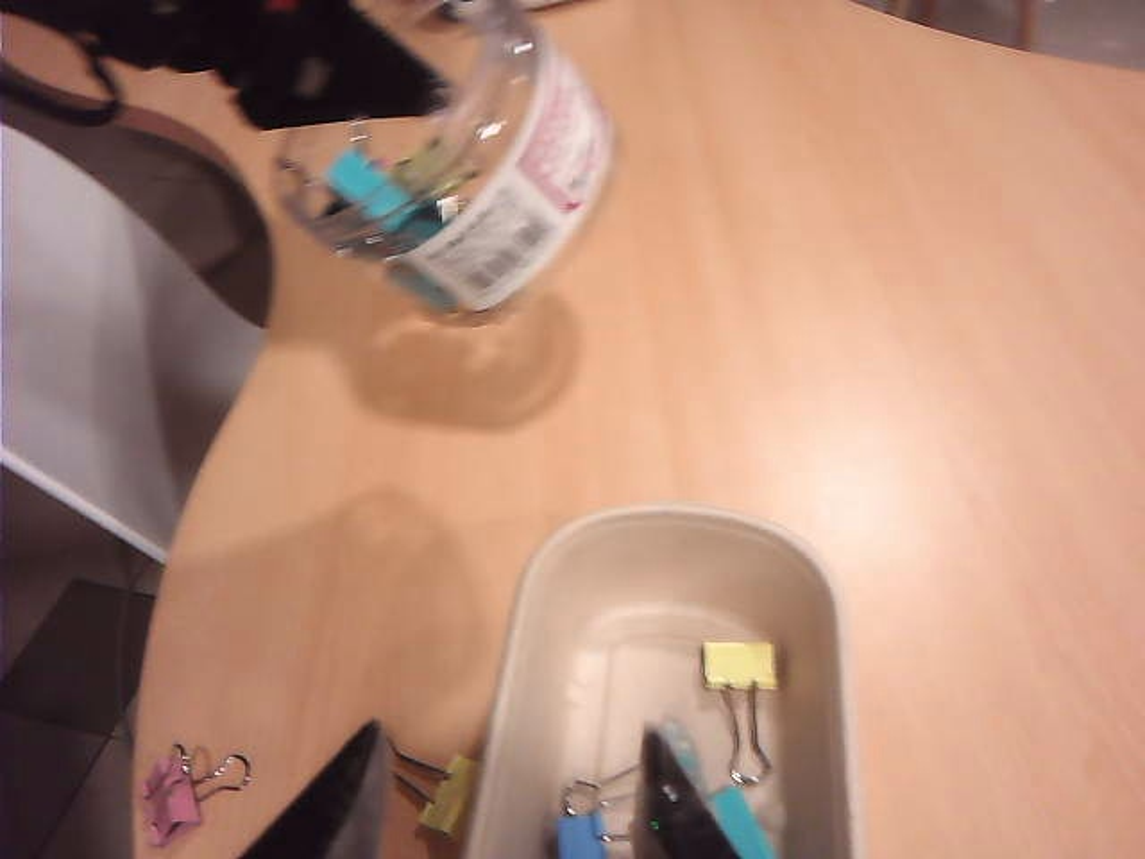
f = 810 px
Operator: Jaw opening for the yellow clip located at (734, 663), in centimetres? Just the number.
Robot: 1.6
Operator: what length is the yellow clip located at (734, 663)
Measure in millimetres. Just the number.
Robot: 27
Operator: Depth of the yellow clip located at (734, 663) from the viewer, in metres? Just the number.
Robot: 0.304
